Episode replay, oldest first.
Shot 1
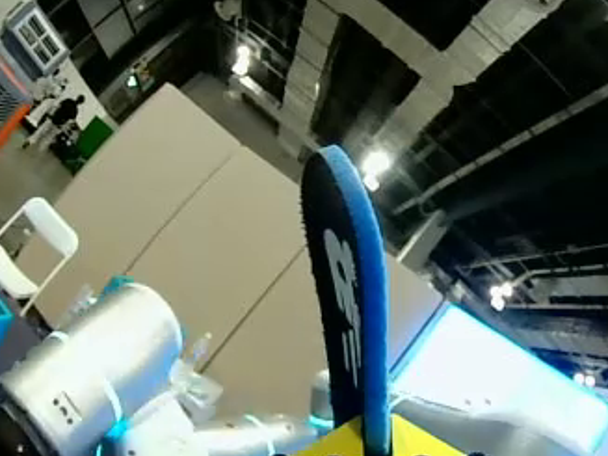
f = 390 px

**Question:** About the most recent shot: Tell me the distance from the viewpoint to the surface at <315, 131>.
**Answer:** 31.0 feet.

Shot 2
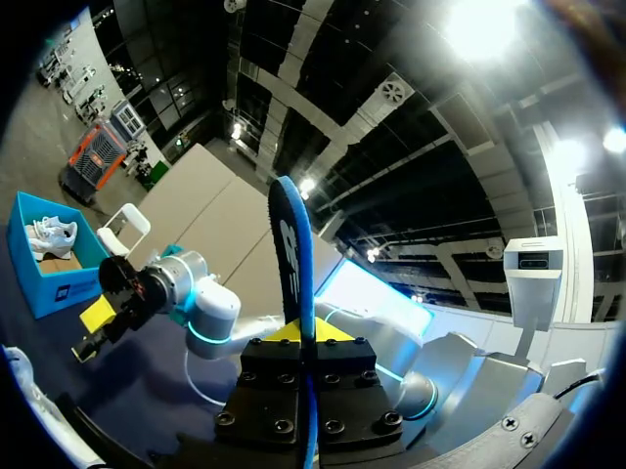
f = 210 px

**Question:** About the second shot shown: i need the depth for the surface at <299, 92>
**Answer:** 16.6 feet.

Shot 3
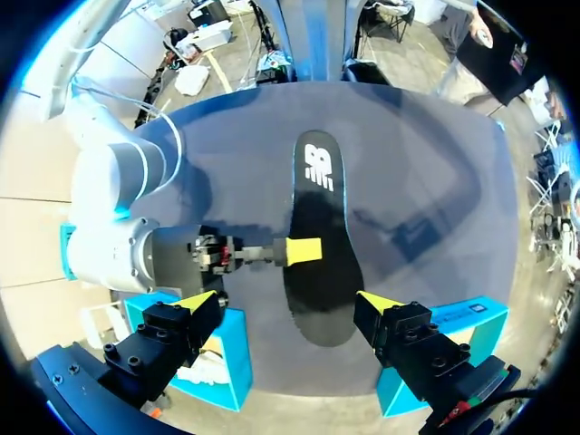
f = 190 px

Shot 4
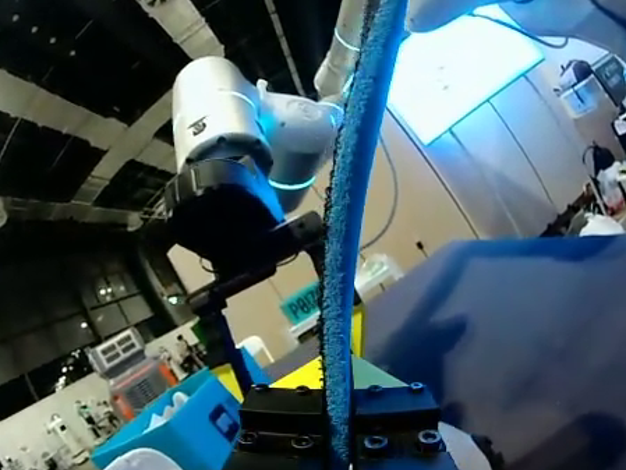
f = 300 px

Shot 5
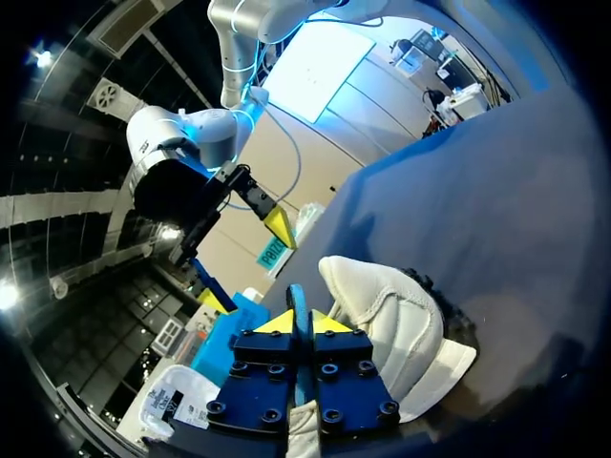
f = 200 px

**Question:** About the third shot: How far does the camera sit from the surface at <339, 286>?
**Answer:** 0.6 feet.

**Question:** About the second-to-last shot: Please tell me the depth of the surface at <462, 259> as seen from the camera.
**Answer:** 2.2 feet.

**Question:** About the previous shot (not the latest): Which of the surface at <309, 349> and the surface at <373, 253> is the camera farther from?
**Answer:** The surface at <373, 253>.

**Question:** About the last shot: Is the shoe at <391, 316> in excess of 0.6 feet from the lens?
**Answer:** No.

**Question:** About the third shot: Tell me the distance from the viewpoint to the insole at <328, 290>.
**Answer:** 0.6 feet.

